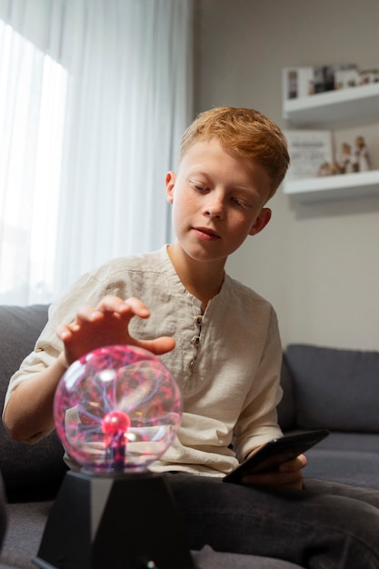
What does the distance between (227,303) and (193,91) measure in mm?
2294

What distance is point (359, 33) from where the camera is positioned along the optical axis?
3090mm

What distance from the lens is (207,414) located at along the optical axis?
118 cm

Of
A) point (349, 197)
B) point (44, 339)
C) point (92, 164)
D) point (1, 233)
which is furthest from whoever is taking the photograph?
point (349, 197)

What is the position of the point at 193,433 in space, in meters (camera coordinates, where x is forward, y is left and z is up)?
(1.13, -0.01, -0.27)

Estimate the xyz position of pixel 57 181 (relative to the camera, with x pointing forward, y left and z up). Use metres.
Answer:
(2.20, 0.47, 0.37)

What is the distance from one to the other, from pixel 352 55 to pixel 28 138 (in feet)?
6.02

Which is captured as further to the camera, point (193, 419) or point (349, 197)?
point (349, 197)

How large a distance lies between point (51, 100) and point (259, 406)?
1.41 metres

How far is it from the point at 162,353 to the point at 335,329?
228cm

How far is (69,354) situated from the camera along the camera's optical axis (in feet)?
2.64

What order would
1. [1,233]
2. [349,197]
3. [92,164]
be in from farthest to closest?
[349,197] > [92,164] > [1,233]

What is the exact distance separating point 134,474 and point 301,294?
8.04ft

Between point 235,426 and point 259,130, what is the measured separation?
599 millimetres

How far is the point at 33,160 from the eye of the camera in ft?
6.67

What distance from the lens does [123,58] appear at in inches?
104

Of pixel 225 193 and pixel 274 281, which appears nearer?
pixel 225 193

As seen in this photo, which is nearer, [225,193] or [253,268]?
[225,193]

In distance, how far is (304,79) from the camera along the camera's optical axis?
3.08m

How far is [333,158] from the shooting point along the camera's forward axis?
305 cm

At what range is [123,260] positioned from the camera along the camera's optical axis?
3.91 ft

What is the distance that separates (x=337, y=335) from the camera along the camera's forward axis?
2992mm

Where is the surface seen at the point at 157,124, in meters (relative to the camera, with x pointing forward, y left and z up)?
(2.88, 0.15, 0.74)
